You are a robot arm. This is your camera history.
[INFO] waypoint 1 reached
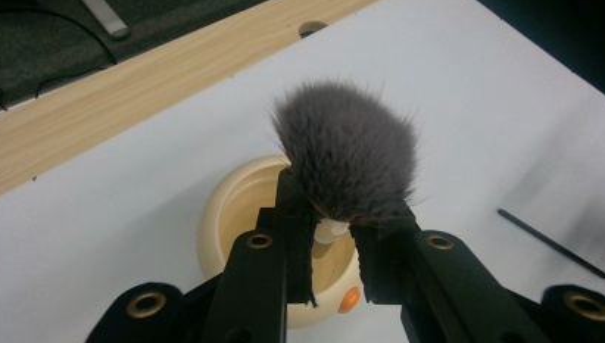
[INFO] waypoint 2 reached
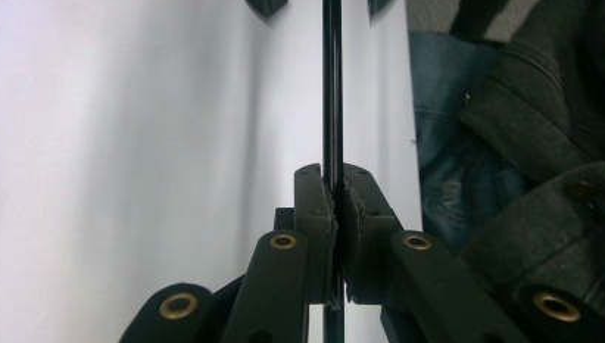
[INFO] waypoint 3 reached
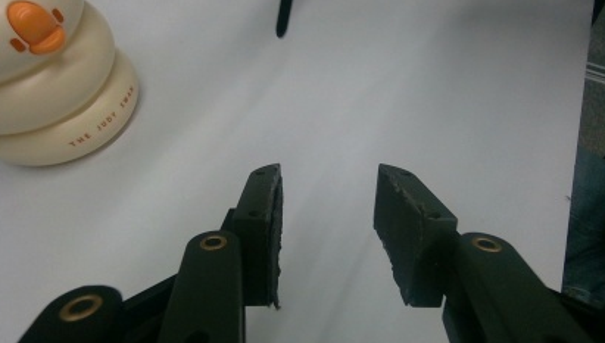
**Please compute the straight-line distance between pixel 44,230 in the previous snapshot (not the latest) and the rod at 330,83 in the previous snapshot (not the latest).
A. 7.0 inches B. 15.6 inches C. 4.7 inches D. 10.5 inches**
A

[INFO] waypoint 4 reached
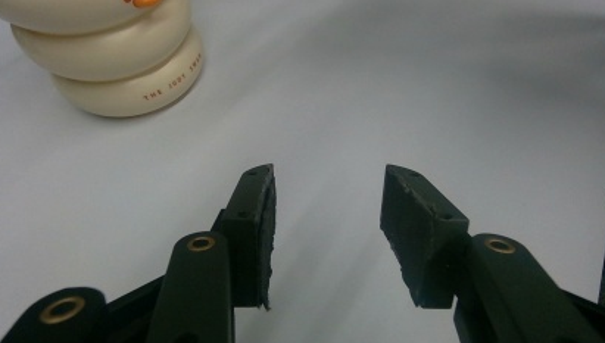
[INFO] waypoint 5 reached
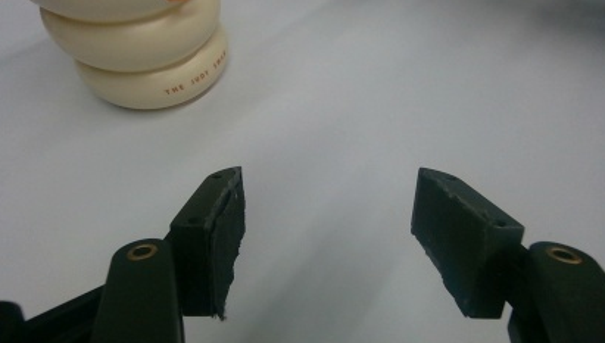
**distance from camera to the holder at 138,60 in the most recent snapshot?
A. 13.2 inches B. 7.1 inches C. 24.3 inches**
B

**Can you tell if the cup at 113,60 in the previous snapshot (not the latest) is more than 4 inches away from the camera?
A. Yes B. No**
A

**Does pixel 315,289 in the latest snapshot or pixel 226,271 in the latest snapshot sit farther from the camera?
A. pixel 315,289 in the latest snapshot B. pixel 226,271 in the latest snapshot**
A

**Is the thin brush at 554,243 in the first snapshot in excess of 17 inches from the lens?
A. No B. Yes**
A

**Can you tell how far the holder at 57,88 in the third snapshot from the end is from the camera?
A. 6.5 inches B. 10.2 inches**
A

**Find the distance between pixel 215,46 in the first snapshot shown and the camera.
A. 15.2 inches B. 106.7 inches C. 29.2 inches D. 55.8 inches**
A

